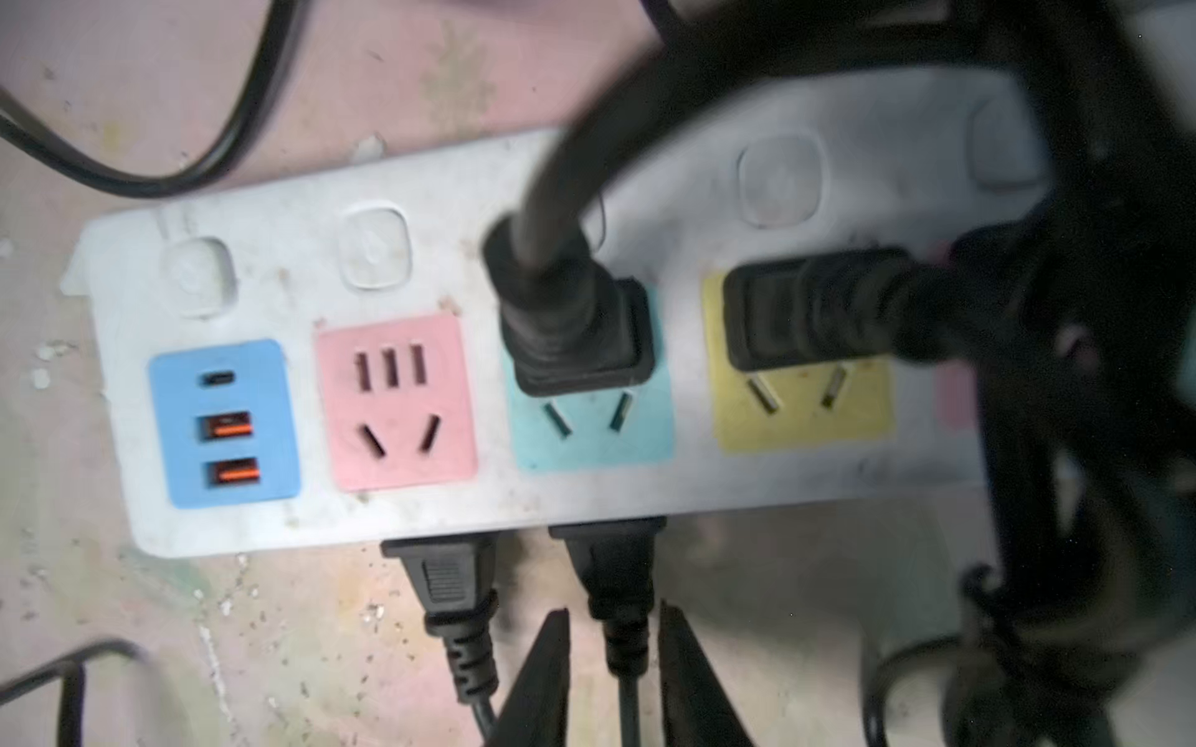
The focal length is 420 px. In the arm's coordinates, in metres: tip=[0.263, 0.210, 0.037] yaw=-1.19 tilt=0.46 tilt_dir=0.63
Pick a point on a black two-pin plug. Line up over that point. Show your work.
Black two-pin plug: pixel (611, 556)
Spot straight below the gripper: (606, 613)
Error right in the picture ~ 0.001 m
Error up in the picture ~ 0.014 m
Picture right, in the arm's axes = (cos(yaw), sin(yaw)) = (cos(-1.19), sin(-1.19)) = (0.372, -0.928)
Picture up, in the arm's axes = (-sin(yaw), cos(yaw)) = (0.928, 0.372)
Move = error right * picture right + error up * picture up = 0.001 * (0.372, -0.928) + 0.014 * (0.928, 0.372) = (0.013, 0.004) m
New position = tip + move = (0.263, 0.210) + (0.013, 0.004) = (0.276, 0.214) m
Distance to move = sqrt(0.013**2 + 0.004**2) = 0.014 m
Lined up before moving (within 0.02 m)? 0.014 < 0.02, so yes
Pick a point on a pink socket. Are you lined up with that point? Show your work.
Pink socket: pixel (394, 401)
Spot straight below the gripper: (606, 613)
Error right in the picture ~ -0.045 m
Error up in the picture ~ 0.047 m
Picture right, in the arm's axes = (cos(yaw), sin(yaw)) = (cos(-1.19), sin(-1.19)) = (0.372, -0.928)
Picture up, in the arm's axes = (-sin(yaw), cos(yaw)) = (0.928, 0.372)
Move = error right * picture right + error up * picture up = -0.045 * (0.372, -0.928) + 0.047 * (0.928, 0.372) = (0.027, 0.059) m
New position = tip + move = (0.263, 0.210) + (0.027, 0.059) = (0.290, 0.269) m
Distance to move = sqrt(0.027**2 + 0.059**2) = 0.065 m
Lined up (within 0.02 m)? 0.065 >= 0.02, so no
